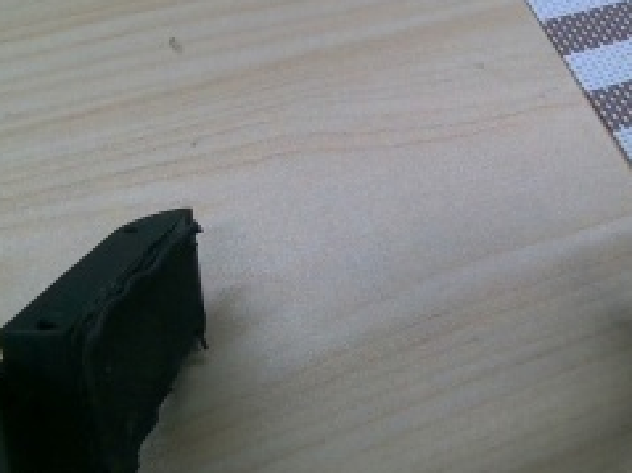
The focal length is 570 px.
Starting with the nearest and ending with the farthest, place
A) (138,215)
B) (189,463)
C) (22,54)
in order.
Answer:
(189,463)
(138,215)
(22,54)

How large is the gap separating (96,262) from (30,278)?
0.044 m

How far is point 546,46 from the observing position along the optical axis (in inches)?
4.95

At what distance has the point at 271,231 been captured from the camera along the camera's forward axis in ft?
0.366

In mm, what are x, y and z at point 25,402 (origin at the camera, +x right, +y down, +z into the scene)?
(-31, 18, 65)

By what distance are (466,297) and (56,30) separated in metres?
0.113

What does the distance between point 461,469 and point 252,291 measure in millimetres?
47

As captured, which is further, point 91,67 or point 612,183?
point 91,67

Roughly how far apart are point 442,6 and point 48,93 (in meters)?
0.092

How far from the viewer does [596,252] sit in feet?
0.339

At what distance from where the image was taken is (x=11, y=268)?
0.113m

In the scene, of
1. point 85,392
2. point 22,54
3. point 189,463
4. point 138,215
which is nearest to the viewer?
point 85,392

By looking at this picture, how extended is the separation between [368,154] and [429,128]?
0.047ft

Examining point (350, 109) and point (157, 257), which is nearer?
point (157, 257)

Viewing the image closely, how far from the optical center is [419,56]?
0.127 m

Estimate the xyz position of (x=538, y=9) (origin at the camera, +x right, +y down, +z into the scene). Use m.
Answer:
(0.053, -0.055, 0.131)

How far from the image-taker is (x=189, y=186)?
11.7 centimetres

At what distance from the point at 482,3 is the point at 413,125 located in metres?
0.041

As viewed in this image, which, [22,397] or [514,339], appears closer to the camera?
[22,397]

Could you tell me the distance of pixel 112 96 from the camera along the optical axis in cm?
12.9

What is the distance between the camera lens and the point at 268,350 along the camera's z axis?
0.334ft

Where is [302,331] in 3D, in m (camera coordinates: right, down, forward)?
(-0.002, 0.017, 0.102)

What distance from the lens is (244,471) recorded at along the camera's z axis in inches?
3.68
